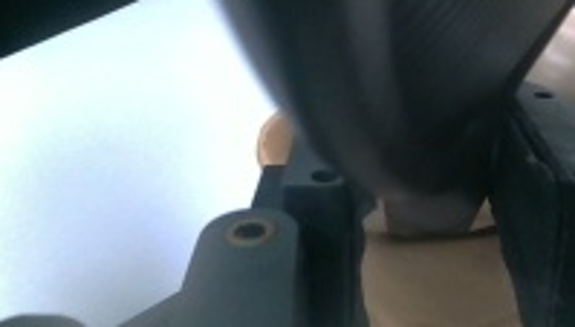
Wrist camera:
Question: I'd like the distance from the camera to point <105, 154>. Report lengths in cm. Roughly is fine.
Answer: It's 32 cm away.

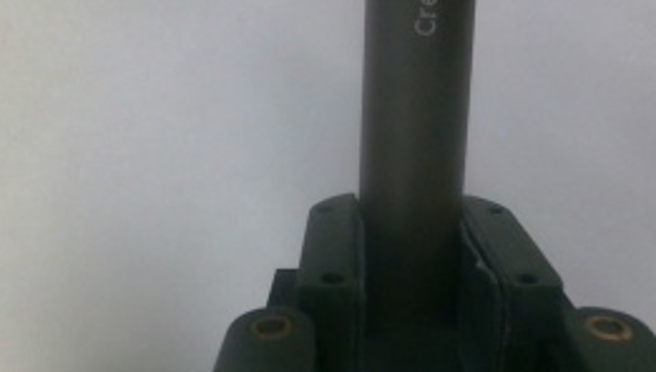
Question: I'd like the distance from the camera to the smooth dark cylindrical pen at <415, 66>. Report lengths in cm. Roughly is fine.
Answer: It's 7 cm away.

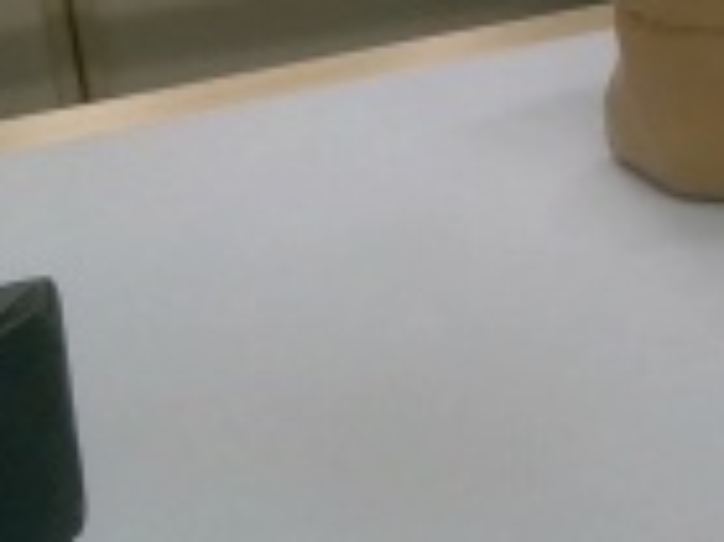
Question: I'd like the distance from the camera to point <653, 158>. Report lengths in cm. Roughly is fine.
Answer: It's 36 cm away.

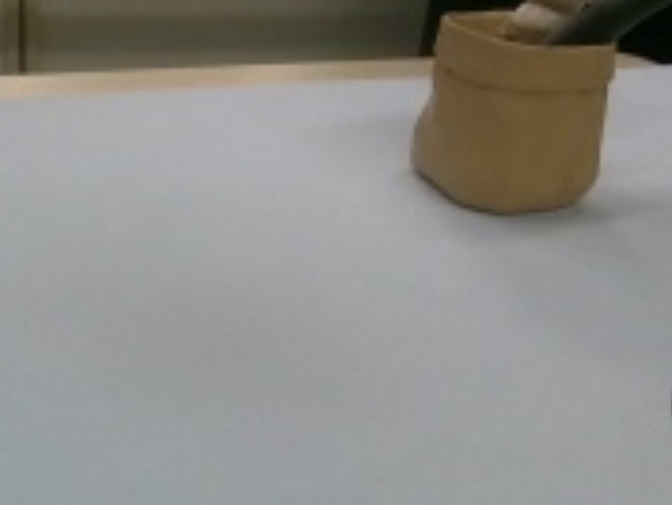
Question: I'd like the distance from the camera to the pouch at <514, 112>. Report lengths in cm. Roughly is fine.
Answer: It's 36 cm away.

